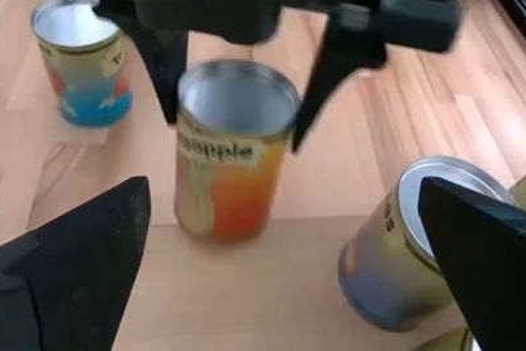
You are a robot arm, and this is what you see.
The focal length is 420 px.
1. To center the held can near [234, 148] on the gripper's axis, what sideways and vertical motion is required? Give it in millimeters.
left: 20 mm / down: 36 mm
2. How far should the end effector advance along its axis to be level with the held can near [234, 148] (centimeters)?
10.5 cm
